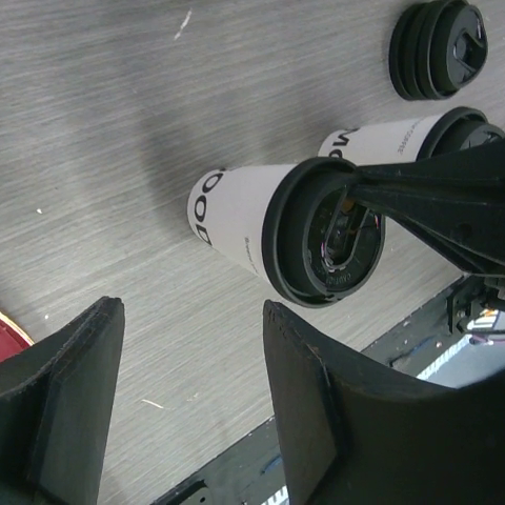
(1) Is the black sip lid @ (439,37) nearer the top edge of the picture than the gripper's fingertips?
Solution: Yes.
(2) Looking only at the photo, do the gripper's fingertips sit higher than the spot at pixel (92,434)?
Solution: Yes.
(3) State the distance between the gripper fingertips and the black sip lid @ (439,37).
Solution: 0.369 m.
